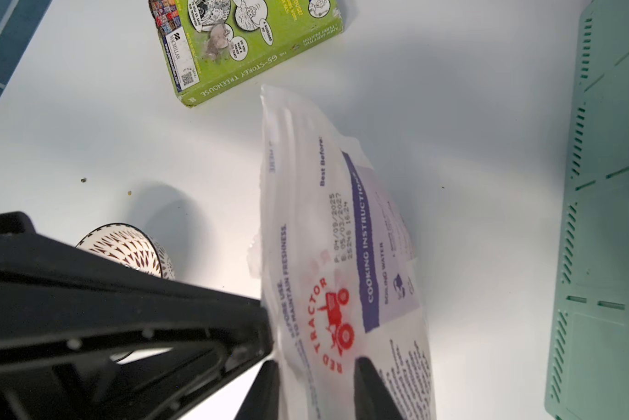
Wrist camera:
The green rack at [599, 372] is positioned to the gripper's right.
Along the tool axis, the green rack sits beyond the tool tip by seven centimetres.
